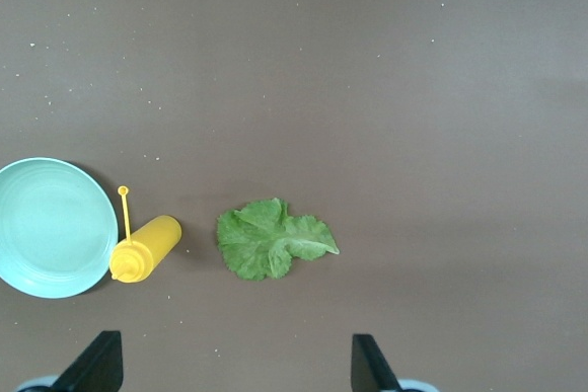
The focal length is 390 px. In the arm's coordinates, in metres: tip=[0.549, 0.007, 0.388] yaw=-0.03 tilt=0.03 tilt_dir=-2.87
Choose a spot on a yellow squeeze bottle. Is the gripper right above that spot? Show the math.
Yellow squeeze bottle: at (136, 256)
Where the gripper would land: (263, 210)
Gap right in the image ~ -0.129 m
Gap up in the image ~ -0.029 m
Image right, in the arm's axes = (cos(yaw), sin(yaw)) = (cos(-0.03), sin(-0.03)) = (1.000, -0.030)
Image up, in the arm's axes = (-sin(yaw), cos(yaw)) = (0.030, 1.000)
Move = gap right * image right + gap up * image up = -0.129 * (1.000, -0.030) + (-0.029) * (0.030, 1.000) = (-0.130, -0.025) m
Target = tip + move = (0.549, 0.007) + (-0.130, -0.025) = (0.419, -0.018) m
Length of the move = sqrt((-0.130)**2 + (-0.025)**2) = 0.132 m
Lined up (within 0.02 m)? 0.132 >= 0.02, so no
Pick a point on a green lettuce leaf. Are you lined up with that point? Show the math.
Green lettuce leaf: at (262, 238)
Where the gripper would land: (263, 210)
Gap right in the image ~ -0.003 m
Gap up in the image ~ -0.042 m
Image right, in the arm's axes = (cos(yaw), sin(yaw)) = (cos(-0.03), sin(-0.03)) = (1.000, -0.030)
Image up, in the arm's axes = (-sin(yaw), cos(yaw)) = (0.030, 1.000)
Move = gap right * image right + gap up * image up = -0.003 * (1.000, -0.030) + (-0.042) * (0.030, 1.000) = (-0.004, -0.042) m
Target = tip + move = (0.549, 0.007) + (-0.004, -0.042) = (0.545, -0.035) m
Length of the move = sqrt((-0.004)**2 + (-0.042)**2) = 0.042 m
Lined up (within 0.02 m)? 0.042 >= 0.02, so no
